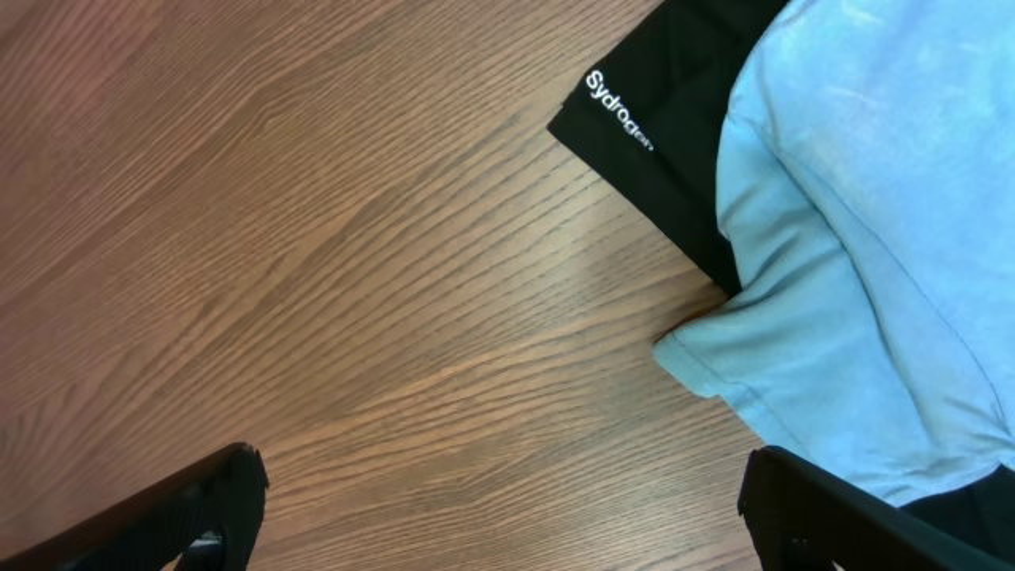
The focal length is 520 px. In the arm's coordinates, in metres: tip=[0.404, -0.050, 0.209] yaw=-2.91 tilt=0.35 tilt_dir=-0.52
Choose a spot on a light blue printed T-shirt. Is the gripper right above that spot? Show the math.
Light blue printed T-shirt: at (873, 238)
Where the gripper would land: (600, 274)
Offset right in the picture ≈ 0.126 m
Offset up in the picture ≈ 0.028 m
Picture right, in the arm's axes = (cos(yaw), sin(yaw)) = (cos(-2.91), sin(-2.91)) = (-0.973, -0.230)
Picture up, in the arm's axes = (-sin(yaw), cos(yaw)) = (0.230, -0.973)
Move = offset right · picture right + offset up · picture up = 0.126 · (-0.973, -0.230) + 0.028 · (0.230, -0.973) = (-0.116, -0.056) m
New position = tip + move = (0.404, -0.050) + (-0.116, -0.056) = (0.288, -0.106) m
Distance to move = √((-0.116)² + (-0.056)²) = 0.129 m
Lined up (within 0.02 m)? 0.129 ≥ 0.02, so no
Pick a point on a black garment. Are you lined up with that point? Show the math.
Black garment: at (666, 95)
Where the gripper would land: (600, 274)
Offset right in the picture ≈ 0.031 m
Offset up in the picture ≈ 0.096 m
Picture right, in the arm's axes = (cos(yaw), sin(yaw)) = (cos(-2.91), sin(-2.91)) = (-0.973, -0.230)
Picture up, in the arm's axes = (-sin(yaw), cos(yaw)) = (0.230, -0.973)
Move = offset right · picture right + offset up · picture up = 0.031 · (-0.973, -0.230) + 0.096 · (0.230, -0.973) = (-0.008, -0.101) m
New position = tip + move = (0.404, -0.050) + (-0.008, -0.101) = (0.396, -0.151) m
Distance to move = √((-0.008)² + (-0.101)²) = 0.101 m
Lined up (within 0.02 m)? 0.101 ≥ 0.02, so no
